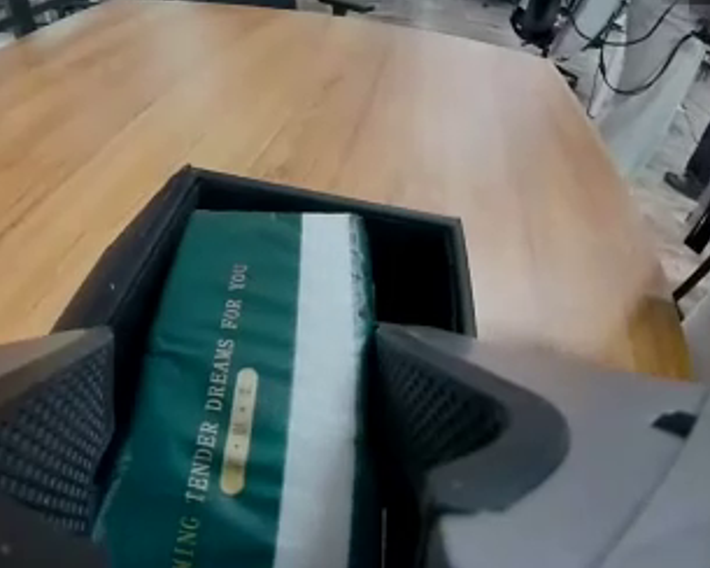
- What distance separates the packet near [231, 478] from the camera?
- The photo places the packet near [231, 478] at a depth of 0.076 meters.
- Is the separation between the container near [299, 196] and the camera under 0.094 meters?
- no
